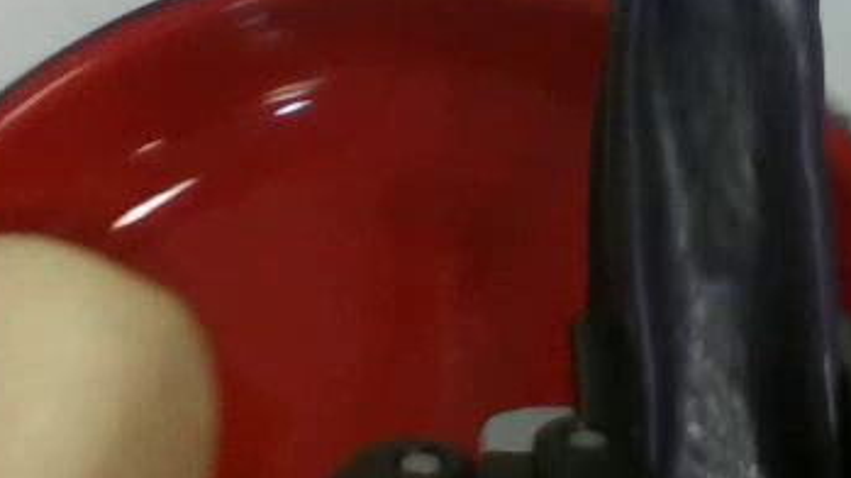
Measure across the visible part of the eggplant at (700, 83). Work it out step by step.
Physical size ≈ 2.5 cm
Endpoints: (603, 88), (822, 79)
Size in the image = √((822 - 603)² + (88 - 79)²) = 219 px
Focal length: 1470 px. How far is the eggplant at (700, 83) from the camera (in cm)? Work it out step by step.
Distance = focal length · physical size / size in the image = 1470 · 2.5 / 219 = 16.8 cm
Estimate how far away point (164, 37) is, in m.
0.309
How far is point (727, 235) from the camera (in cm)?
15.9
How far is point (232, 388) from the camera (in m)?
0.310
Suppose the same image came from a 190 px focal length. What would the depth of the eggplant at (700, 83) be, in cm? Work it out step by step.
Distance = focal length · physical size / size in the image = 190 · 2.5 / 219 = 2.2 cm
